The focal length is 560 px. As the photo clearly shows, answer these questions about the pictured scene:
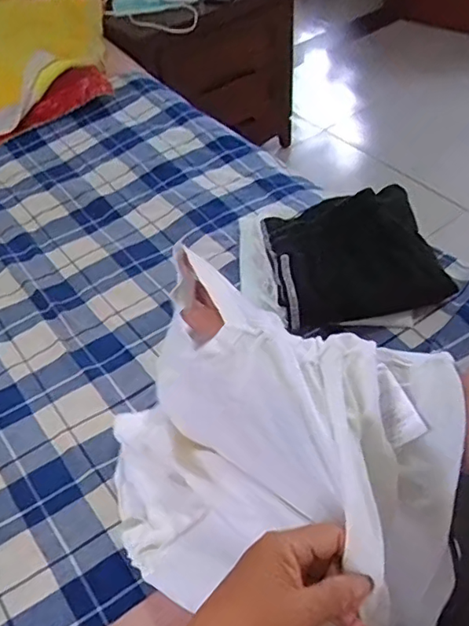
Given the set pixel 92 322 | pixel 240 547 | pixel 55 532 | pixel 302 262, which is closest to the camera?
pixel 240 547

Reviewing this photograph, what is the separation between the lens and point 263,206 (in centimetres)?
91.8

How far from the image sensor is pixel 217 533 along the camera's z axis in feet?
1.536

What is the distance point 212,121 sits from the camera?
1087 mm

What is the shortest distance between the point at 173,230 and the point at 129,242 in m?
0.072

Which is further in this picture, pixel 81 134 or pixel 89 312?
pixel 81 134

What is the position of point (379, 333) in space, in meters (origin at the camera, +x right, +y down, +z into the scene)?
(0.188, 0.028, 0.717)

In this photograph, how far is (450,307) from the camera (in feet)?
2.384

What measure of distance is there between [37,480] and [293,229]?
0.437 meters

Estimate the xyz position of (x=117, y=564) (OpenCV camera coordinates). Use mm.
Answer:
(-120, 259, 554)

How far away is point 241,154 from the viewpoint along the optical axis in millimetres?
1020

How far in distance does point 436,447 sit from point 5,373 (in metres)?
0.567

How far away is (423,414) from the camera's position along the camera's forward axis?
0.395 meters

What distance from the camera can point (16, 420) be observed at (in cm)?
68.3

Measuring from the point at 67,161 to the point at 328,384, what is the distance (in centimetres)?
83.3

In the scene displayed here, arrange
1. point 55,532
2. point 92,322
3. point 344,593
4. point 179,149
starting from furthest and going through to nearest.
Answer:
point 179,149 → point 92,322 → point 55,532 → point 344,593

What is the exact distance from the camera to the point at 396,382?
401 mm

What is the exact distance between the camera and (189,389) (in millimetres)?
510

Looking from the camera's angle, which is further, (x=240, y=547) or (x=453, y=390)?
(x=240, y=547)

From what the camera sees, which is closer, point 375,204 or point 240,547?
point 240,547

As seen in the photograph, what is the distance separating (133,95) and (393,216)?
652mm

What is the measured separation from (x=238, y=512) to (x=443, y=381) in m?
0.197

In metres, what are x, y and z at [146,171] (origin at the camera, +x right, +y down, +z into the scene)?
(-0.154, -0.247, 1.019)
